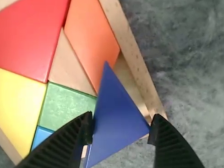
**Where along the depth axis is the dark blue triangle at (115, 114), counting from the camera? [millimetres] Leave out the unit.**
116

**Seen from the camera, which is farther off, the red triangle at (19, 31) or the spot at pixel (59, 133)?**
red triangle at (19, 31)

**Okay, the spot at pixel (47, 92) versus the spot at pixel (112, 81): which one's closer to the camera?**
spot at pixel (112, 81)

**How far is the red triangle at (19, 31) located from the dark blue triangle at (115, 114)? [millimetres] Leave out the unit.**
75

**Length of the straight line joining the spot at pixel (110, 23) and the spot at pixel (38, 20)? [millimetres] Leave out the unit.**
42

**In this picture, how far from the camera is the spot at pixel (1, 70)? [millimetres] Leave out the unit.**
133

